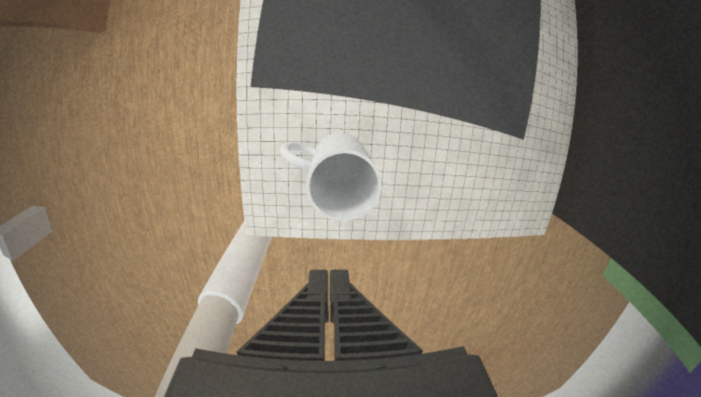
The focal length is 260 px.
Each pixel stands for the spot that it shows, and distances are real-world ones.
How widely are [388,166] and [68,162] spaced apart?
1.924 m

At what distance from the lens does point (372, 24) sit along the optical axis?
0.901ft

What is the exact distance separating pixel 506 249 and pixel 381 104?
1.429 m

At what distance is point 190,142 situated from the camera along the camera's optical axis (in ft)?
3.281

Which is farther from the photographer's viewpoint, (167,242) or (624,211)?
(167,242)

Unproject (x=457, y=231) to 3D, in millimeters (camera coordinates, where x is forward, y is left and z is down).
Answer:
(396, -174, 53)

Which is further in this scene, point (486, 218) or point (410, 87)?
point (486, 218)

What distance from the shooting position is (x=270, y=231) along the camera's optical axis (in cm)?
37.2

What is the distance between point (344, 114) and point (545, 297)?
224.3 cm

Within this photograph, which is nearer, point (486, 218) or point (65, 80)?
point (486, 218)

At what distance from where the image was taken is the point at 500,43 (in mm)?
287

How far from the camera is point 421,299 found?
143.3 cm

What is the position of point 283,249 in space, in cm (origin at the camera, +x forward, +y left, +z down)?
(123.7, 32.6, 25.4)

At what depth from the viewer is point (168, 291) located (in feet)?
4.326

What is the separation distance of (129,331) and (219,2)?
256.9cm

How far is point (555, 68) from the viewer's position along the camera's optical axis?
30.1 cm

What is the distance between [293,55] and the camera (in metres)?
0.283
